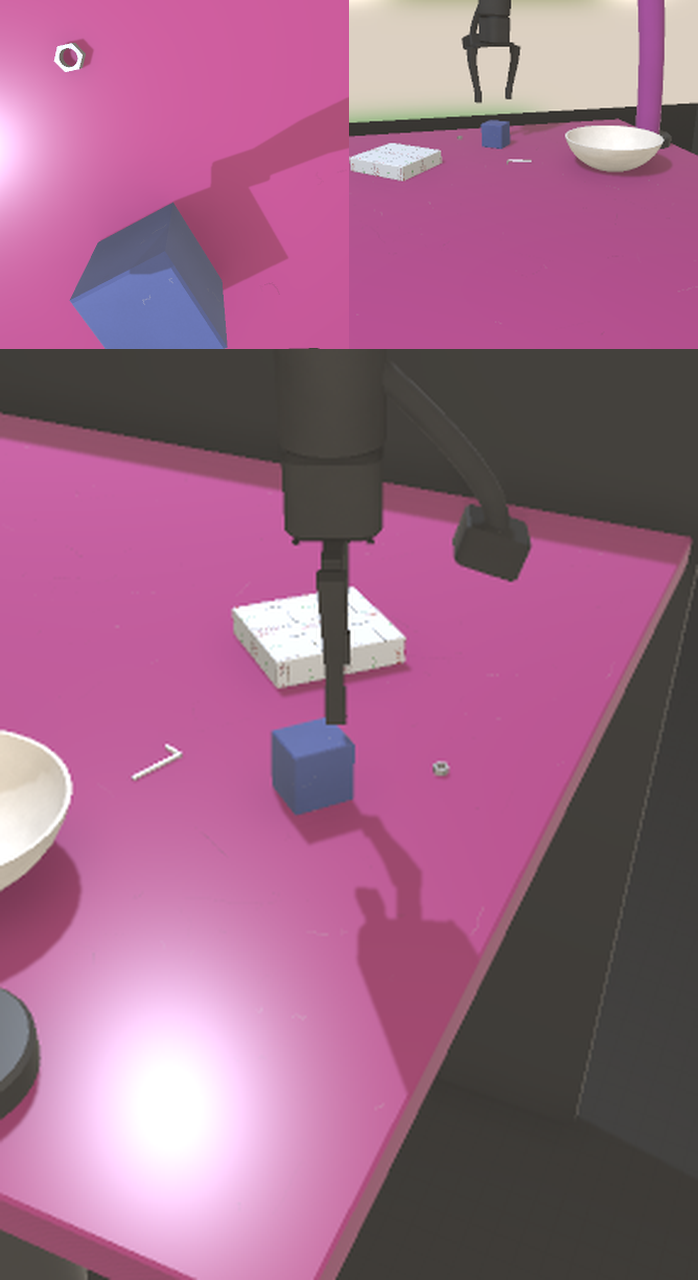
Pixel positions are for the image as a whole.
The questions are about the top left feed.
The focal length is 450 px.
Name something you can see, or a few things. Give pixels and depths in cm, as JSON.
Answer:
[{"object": "block", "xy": [153, 298], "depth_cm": 15.1}, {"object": "nut", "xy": [61, 59], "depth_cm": 17.1}]

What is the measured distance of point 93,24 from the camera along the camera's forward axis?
0.555ft

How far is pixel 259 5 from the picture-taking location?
0.16 metres

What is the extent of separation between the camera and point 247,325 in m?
0.21

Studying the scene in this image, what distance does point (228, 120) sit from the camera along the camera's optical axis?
0.582 feet

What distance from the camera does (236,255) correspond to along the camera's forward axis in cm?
19.5

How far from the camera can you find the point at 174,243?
0.16 meters

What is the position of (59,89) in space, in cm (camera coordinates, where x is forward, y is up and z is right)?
(17.8, 3.3, -4.5)

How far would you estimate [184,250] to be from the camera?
0.17 meters

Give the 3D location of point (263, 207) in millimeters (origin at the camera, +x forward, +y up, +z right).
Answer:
(188, -14, 37)

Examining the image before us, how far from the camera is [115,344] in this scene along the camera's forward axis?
15.8 cm
